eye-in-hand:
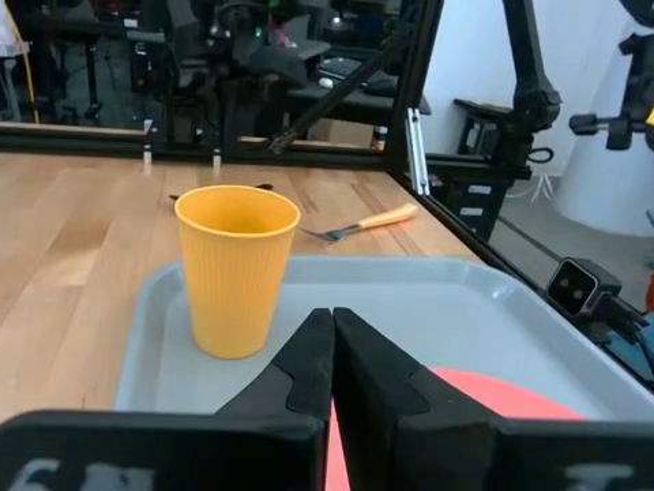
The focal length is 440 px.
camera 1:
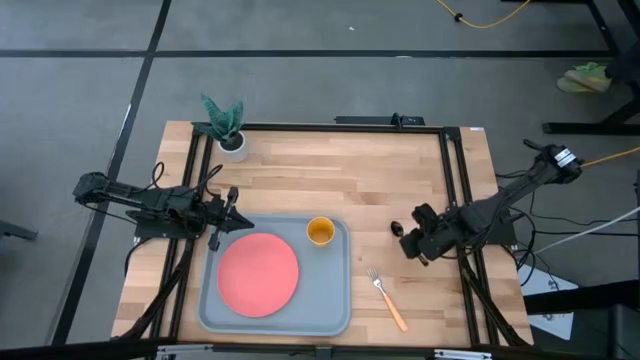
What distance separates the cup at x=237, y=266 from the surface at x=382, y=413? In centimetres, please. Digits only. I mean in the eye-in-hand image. 21.5
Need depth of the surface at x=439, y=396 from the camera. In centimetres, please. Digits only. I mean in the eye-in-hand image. 6.5
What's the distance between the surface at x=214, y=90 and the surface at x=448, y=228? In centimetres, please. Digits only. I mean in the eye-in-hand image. 36.3
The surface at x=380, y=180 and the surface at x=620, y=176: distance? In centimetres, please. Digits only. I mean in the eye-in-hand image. 287.3
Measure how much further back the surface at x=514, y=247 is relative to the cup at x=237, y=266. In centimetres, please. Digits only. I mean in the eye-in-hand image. 250.3
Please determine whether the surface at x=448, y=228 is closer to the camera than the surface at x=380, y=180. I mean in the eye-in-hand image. yes
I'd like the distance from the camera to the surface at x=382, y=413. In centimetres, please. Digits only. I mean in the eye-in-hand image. 6.5
